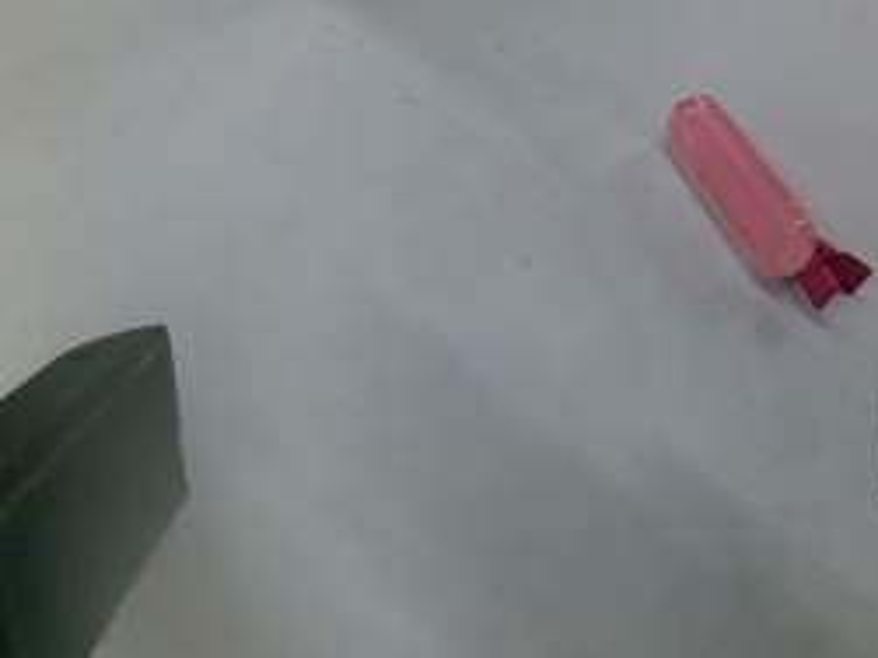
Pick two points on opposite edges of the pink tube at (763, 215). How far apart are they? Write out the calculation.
True span ≈ 5.1 cm
Edges: (672, 114), (834, 294)
Apparent span = √((834 − 672)² + (294 − 114)²) = 242 px
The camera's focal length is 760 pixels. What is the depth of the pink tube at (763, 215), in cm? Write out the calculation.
Distance from the camera = focal length × true span ÷ apparent span = 760 × 5.1 ÷ 242 = 16.0 cm
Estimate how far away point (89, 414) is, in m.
0.072
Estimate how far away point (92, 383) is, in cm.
7.6
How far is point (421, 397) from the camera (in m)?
0.149
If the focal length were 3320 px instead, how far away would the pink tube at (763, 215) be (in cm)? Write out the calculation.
Distance from the camera = focal length × true span ÷ apparent span = 3320 × 5.1 ÷ 242 = 70.0 cm
